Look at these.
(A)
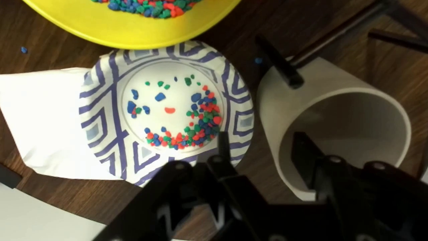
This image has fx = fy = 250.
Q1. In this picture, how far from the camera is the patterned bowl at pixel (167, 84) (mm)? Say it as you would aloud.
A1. Two hundred thirty-seven millimetres

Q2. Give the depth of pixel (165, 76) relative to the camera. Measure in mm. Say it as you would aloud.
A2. Two hundred thirty-three millimetres

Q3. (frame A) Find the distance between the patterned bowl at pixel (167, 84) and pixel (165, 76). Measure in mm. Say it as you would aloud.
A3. Eight millimetres

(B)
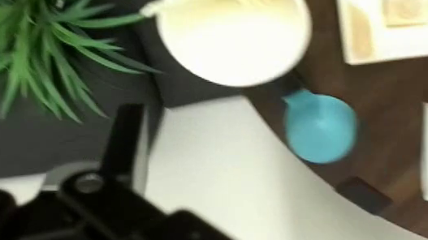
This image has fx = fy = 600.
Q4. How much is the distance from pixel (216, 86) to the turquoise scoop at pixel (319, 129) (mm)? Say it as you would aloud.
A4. Eight hundred seventy-two millimetres

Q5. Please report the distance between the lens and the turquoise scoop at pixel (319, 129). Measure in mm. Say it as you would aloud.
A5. Five hundred six millimetres

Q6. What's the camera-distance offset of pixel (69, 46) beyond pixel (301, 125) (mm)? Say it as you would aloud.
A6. Five hundred eighty-six millimetres

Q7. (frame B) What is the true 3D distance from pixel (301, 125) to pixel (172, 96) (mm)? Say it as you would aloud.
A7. Nine hundred four millimetres

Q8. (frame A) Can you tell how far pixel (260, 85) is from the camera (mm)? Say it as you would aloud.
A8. Two hundred twenty-eight millimetres

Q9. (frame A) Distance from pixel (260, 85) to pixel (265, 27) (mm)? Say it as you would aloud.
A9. Fifty millimetres

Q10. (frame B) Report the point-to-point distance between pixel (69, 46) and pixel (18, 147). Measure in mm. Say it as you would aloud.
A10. Three hundred one millimetres

